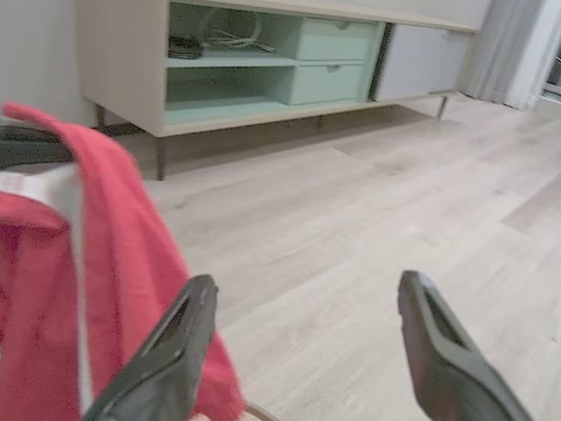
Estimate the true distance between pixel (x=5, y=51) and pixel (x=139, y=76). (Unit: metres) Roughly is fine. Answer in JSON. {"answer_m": 0.4}
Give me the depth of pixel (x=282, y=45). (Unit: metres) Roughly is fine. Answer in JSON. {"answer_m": 1.6}
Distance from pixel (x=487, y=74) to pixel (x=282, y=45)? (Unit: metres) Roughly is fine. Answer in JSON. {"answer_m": 2.6}
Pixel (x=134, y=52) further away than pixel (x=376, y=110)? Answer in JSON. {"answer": false}
